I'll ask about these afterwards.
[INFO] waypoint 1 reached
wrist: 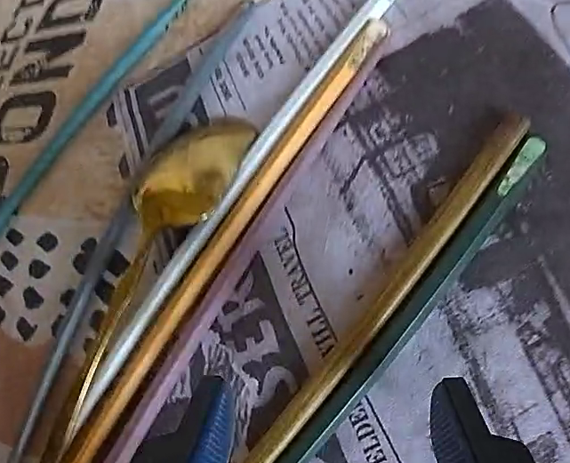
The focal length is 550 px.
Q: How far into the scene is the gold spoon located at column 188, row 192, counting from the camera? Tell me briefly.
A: Somewhere near 17.2 cm.
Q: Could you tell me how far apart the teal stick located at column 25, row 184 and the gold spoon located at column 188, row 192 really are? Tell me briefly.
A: Just about 8.1 cm.
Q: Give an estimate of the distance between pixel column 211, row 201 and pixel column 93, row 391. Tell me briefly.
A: About 7.1 cm.
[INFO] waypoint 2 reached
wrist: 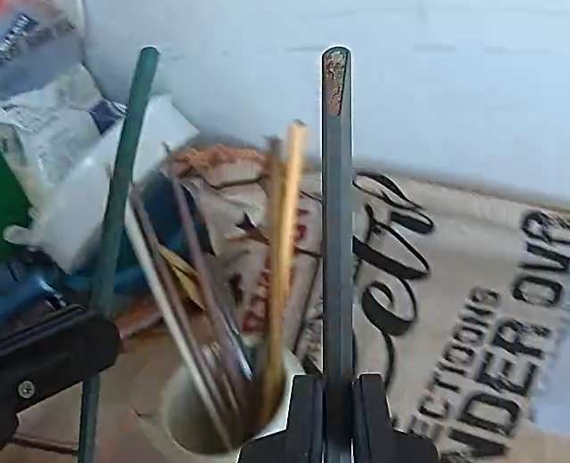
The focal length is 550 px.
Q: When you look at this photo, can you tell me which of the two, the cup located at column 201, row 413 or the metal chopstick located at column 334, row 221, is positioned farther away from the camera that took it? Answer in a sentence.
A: It's the cup.
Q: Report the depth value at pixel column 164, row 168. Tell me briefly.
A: 48.3 cm.
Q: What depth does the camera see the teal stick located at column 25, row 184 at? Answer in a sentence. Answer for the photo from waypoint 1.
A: The depth is 20.4 cm.
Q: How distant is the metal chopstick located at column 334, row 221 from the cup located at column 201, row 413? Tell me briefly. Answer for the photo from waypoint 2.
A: approx 24.0 cm
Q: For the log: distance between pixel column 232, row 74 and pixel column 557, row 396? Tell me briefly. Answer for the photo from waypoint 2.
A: Best guess: 38.3 cm.
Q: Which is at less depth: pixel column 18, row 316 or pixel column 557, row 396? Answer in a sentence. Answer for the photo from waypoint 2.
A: I'd say pixel column 557, row 396.
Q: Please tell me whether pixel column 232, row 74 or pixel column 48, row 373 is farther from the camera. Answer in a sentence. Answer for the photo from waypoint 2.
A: Pixel column 232, row 74 is further.
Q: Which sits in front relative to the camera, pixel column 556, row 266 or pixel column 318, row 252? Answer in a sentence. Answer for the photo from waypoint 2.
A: It's pixel column 556, row 266.
